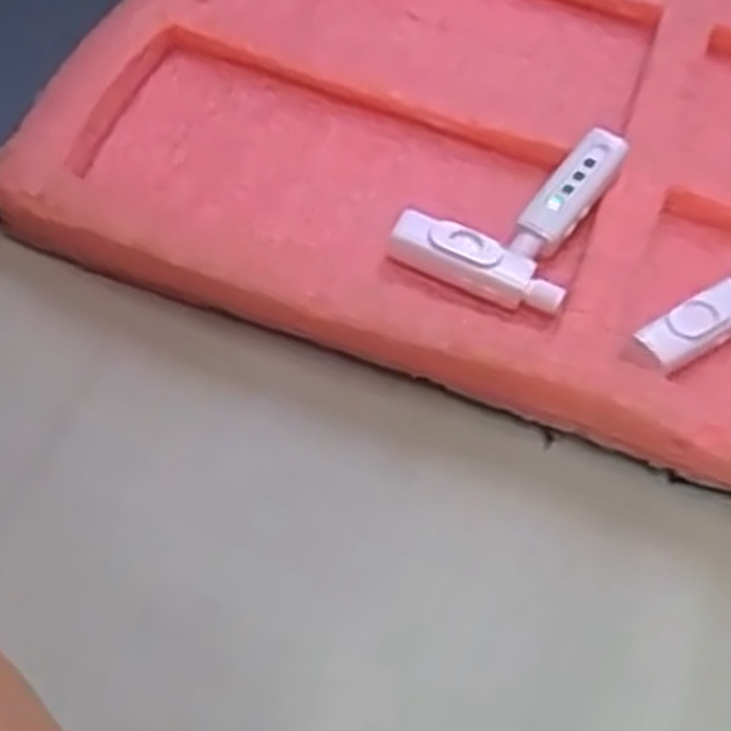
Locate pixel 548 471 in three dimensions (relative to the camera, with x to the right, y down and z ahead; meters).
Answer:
(0.056, 0.033, 0.324)

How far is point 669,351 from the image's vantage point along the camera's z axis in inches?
12.64

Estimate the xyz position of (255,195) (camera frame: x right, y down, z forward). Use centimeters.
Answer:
(-3.6, -5.5, 34.8)

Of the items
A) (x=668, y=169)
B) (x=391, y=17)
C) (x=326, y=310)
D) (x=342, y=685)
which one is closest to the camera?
(x=342, y=685)

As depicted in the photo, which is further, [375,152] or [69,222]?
[375,152]

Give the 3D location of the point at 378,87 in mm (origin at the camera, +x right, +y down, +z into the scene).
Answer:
(4, -97, 381)

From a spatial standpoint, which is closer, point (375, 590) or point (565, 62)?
point (375, 590)

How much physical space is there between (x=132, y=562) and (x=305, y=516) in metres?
0.051

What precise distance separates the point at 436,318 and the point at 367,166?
79 mm

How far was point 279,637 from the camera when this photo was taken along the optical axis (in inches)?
11.19

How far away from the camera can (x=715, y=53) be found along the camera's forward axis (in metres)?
0.426

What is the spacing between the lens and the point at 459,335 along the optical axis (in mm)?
307

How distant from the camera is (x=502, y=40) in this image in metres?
0.415

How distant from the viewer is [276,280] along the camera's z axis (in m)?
0.311

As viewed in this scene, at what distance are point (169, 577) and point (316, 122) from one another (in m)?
0.170

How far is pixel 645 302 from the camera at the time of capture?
33.2cm

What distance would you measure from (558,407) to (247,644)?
114 mm

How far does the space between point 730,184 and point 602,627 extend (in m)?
0.170

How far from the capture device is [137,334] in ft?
1.084

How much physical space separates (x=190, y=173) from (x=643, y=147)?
151 mm

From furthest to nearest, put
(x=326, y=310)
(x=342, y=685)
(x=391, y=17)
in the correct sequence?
(x=391, y=17) > (x=326, y=310) > (x=342, y=685)

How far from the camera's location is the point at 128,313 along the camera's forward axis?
1.103 feet

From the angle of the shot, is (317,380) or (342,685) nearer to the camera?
(342,685)
